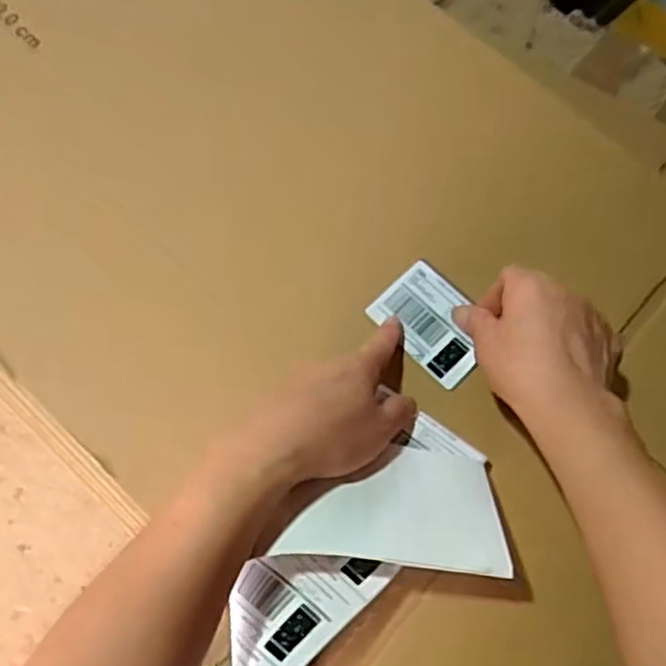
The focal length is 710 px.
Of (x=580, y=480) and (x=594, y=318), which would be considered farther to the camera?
(x=594, y=318)

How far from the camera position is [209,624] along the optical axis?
32.7cm

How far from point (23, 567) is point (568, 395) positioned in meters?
0.46

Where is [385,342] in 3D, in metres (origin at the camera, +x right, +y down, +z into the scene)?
(0.033, 0.007, 0.458)

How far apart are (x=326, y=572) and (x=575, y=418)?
0.528ft

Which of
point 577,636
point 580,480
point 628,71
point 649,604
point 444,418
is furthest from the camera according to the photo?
point 628,71

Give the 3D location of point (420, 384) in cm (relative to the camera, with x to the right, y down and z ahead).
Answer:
(5.9, 3.5, 48.2)

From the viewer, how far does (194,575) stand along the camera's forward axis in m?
0.32

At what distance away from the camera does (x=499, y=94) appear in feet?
1.95

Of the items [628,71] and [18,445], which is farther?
[628,71]

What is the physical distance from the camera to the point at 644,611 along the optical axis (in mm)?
330

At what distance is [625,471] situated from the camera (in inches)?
14.13

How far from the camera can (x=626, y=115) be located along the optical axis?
28.69 inches

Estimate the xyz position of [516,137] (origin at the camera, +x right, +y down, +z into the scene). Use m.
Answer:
(0.152, -0.162, 0.603)

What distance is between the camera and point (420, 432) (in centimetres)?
45.1

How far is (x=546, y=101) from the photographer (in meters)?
0.59

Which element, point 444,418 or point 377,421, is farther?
point 444,418

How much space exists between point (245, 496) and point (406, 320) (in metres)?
0.21

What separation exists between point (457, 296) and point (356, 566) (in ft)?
0.67

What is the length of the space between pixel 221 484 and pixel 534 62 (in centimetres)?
61.3

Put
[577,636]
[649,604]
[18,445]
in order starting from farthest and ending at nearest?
[18,445]
[577,636]
[649,604]

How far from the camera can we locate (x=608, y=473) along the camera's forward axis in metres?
0.36

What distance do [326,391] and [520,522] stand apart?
0.17 metres
